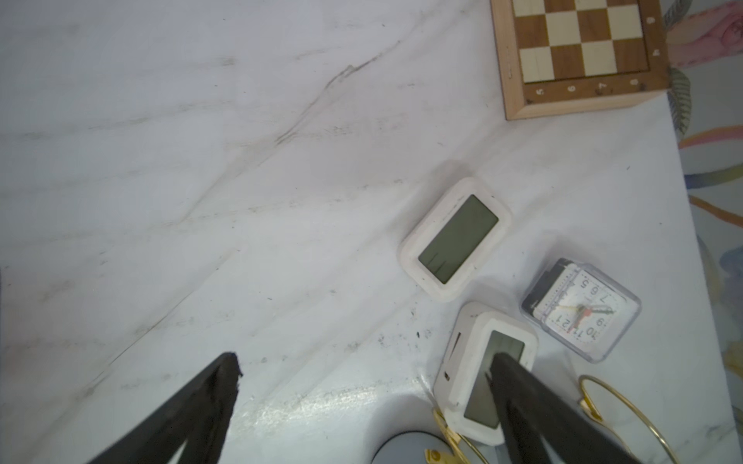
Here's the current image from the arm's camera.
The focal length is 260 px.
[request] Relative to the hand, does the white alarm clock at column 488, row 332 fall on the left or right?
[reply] right
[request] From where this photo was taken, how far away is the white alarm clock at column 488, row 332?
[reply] Its depth is about 19.7 centimeters.
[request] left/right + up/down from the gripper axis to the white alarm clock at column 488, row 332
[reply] It's 9.4 centimeters to the right and 7.0 centimeters down in the gripper's frame.
